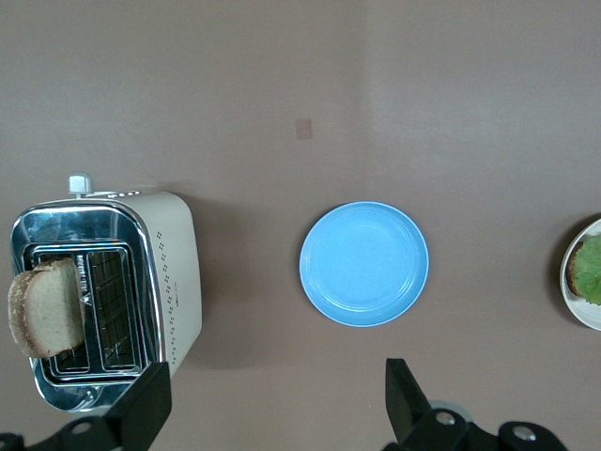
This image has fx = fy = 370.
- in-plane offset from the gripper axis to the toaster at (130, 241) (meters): 0.175 left / 0.029 up
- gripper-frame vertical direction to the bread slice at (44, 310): down
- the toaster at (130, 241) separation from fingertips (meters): 0.286
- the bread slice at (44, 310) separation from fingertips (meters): 0.331
